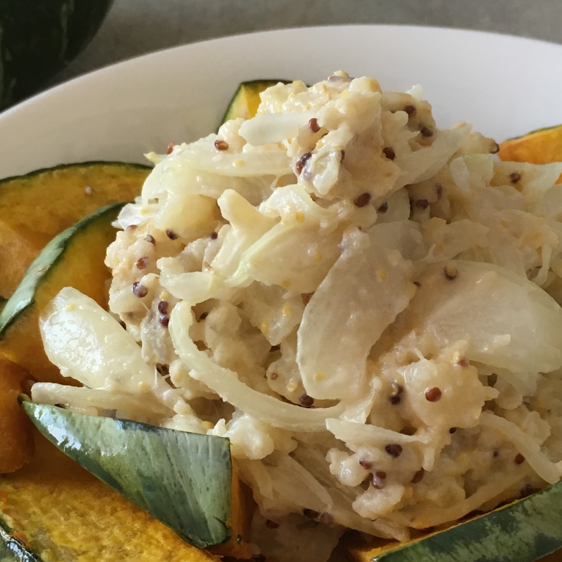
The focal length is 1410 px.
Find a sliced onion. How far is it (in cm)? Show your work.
Position in the image: (237, 386)
Edge pixels: (169, 331), (318, 430)
Apparent span = sqrt((318 - 169)^2 + (430 - 331)^2) = 179 px
Real span: about 3.6 cm
Distance from the camera = focal length * real span / apparent span = 1410 * 3.6 / 179 = 28.4 cm
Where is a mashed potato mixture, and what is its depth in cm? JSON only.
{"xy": [357, 319], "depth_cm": 28.3}
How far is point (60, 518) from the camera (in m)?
0.284
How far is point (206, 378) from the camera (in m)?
0.286
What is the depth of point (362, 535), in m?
0.295
